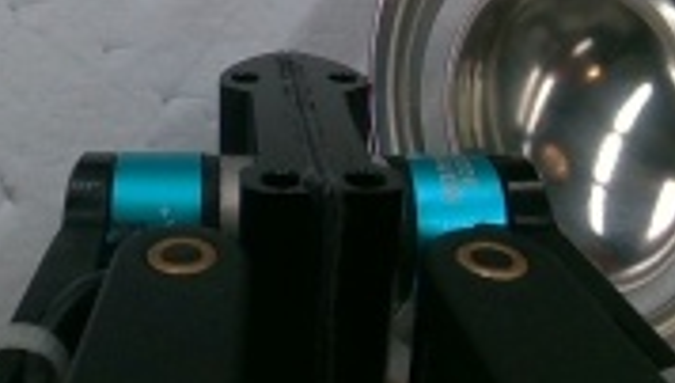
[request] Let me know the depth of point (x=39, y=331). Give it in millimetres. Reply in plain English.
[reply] From where the picture was taken, point (x=39, y=331) is about 65 mm away.
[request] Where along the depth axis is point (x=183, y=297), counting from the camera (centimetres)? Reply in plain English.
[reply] From the lens, point (x=183, y=297) is about 6.2 cm away.
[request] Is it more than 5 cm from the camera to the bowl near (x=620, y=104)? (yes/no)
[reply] Yes
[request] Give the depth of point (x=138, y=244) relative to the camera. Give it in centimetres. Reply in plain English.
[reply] Point (x=138, y=244) has a depth from the camera of 6.7 cm.
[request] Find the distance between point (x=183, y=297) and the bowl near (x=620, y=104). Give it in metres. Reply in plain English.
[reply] The distance of point (x=183, y=297) from the bowl near (x=620, y=104) is about 0.072 m.
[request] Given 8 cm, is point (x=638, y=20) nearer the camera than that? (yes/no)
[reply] No
